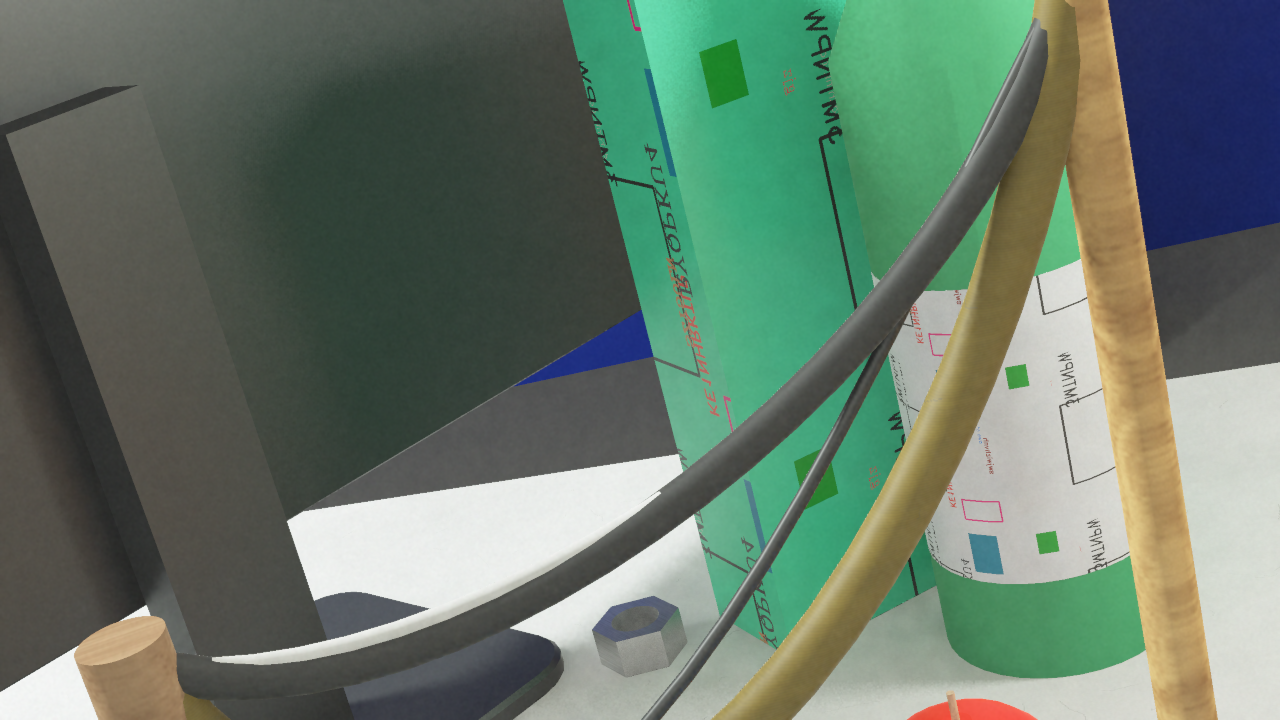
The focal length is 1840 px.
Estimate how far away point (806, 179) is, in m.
0.69
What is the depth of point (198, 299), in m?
0.69
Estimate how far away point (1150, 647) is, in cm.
42.6
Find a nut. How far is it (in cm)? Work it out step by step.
Pixel: (639, 636)
Edge pixels: (597, 647), (682, 625)
Size in the image = √((682 − 597)² + (647 − 625)²) = 88 px
True size ≈ 3.6 cm
Depth = focal length × true size / size in the image = 1840 × 3.6 / 88 = 75.3 cm
